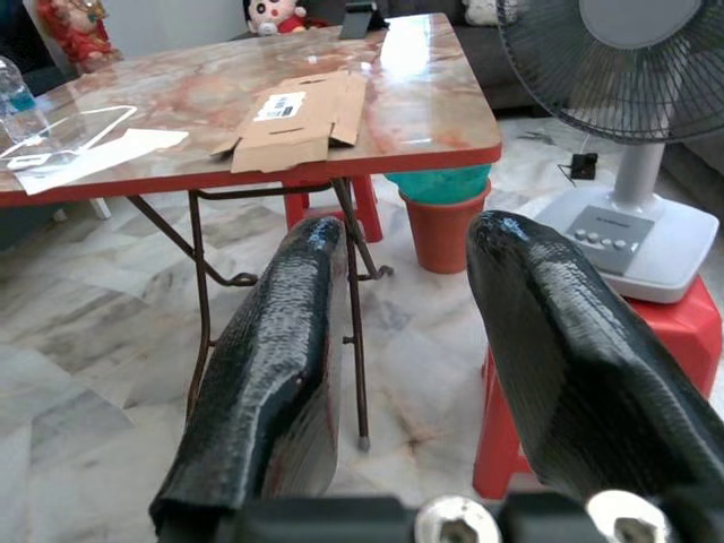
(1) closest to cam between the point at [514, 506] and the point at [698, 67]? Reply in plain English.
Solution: In this photo, of the point at [514, 506] and the point at [698, 67], the one closer to the camera is the point at [514, 506].
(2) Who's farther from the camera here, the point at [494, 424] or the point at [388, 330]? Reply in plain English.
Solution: Comparing how far the point at [494, 424] and the point at [388, 330] are from the camera, the farther is the point at [388, 330].
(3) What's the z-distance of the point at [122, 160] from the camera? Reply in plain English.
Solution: The distance from the camera to the point at [122, 160] is 20.8 in.
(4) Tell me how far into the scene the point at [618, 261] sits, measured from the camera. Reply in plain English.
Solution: From where the picture was taken, the point at [618, 261] is about 25.4 in away.
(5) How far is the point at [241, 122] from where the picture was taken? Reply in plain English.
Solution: Relative to the camera, the point at [241, 122] sits at a depth of 22.0 in.
